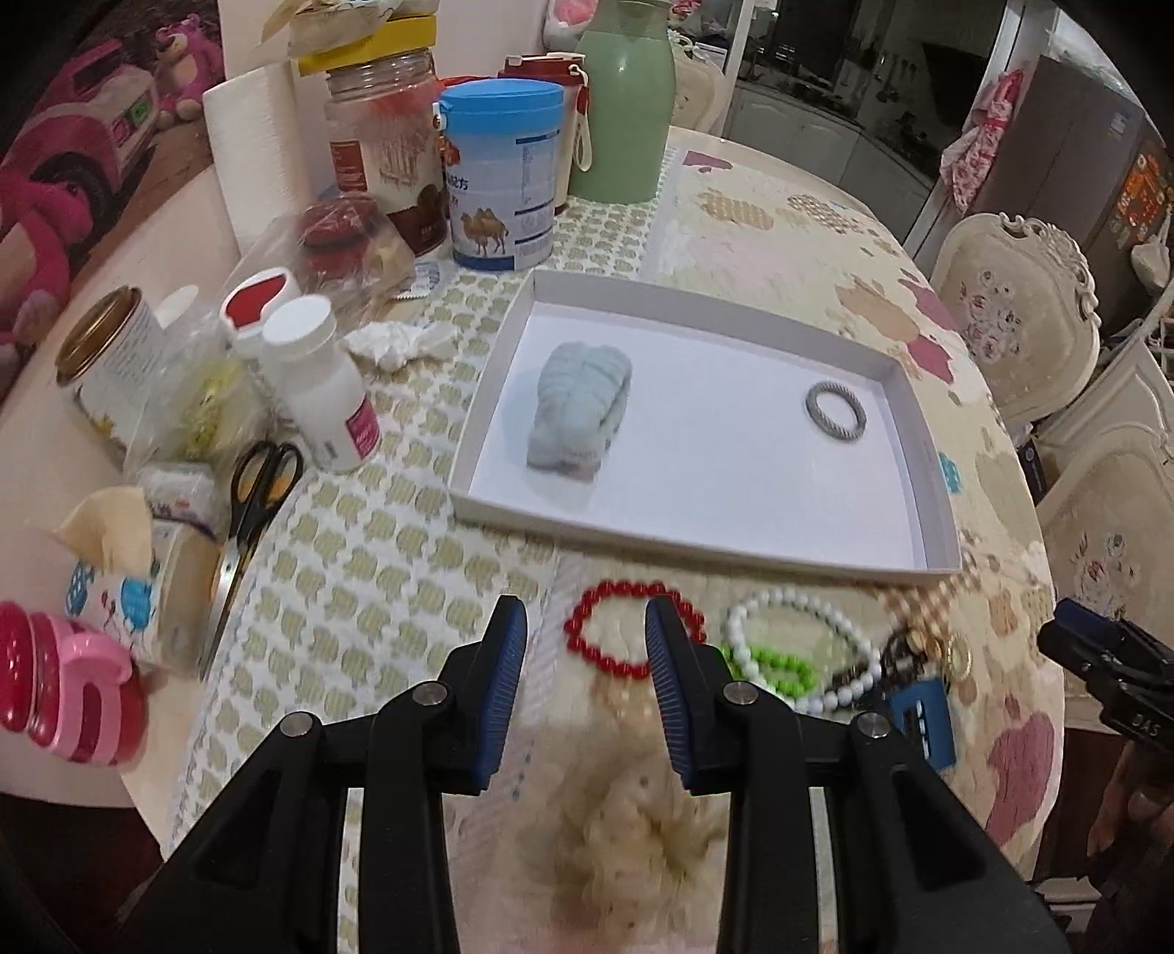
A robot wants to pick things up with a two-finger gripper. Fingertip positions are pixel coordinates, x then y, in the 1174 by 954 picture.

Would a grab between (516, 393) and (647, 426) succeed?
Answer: Yes

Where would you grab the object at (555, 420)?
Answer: [[521, 409], [638, 428]]

